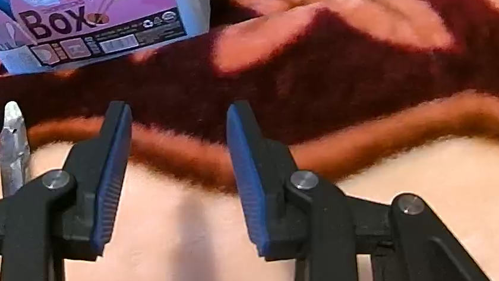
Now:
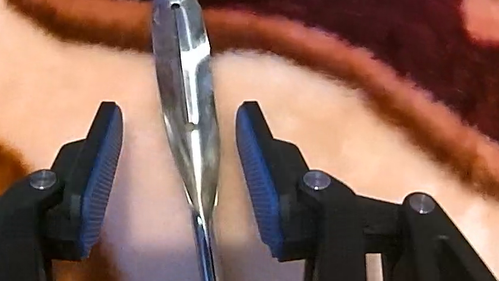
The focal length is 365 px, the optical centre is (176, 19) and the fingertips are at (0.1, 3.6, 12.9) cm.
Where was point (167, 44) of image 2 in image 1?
[8, 154]
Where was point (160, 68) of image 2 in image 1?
[4, 169]
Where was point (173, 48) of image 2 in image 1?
[12, 156]
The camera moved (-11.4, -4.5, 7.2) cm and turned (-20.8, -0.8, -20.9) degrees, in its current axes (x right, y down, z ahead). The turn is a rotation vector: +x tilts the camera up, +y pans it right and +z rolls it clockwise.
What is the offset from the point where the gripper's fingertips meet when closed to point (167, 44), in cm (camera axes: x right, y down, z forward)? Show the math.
In image 1: (8, 154)
Lens distortion: too large to triangulate
Estimated depth ≈ 14.3 cm
Right of the camera = (x - centre x) * depth / focal length = (167 - 176) * 14.3 / 365 = -0.4 cm
Down from the camera = (y - centre y) * depth / focal length = (44 - 19) * 14.3 / 365 = 1.0 cm
Offset = (right, down, depth) - fingertips = (-0.4, 1.0, 14.3) - (0.1, 3.6, 12.9) = (-0.5, -2.6, 1.4) cm
Between the fingers? no
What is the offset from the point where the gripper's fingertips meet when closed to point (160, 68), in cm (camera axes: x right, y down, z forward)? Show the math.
In image 1: (4, 169)
Lens distortion: too large to triangulate
Estimated depth ≈ 14.0 cm
Right of the camera = (x - centre x) * depth / focal length = (160 - 176) * 14.0 / 365 = -0.6 cm
Down from the camera = (y - centre y) * depth / focal length = (68 - 19) * 14.0 / 365 = 1.9 cm
Offset = (right, down, depth) - fingertips = (-0.6, 1.9, 14.0) - (0.1, 3.6, 12.9) = (-0.7, -1.7, 1.1) cm
Between the fingers? maybe
